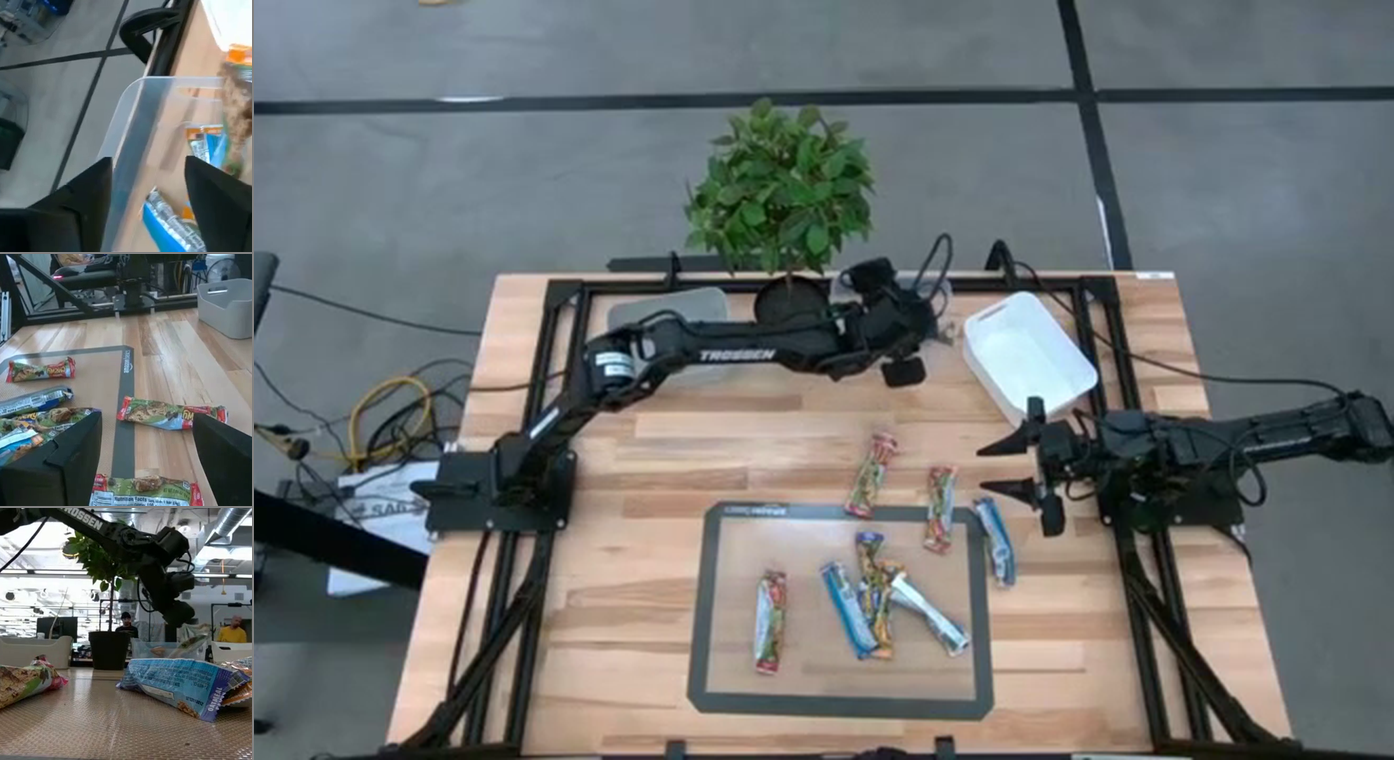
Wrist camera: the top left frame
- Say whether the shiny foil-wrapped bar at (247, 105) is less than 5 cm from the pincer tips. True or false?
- False
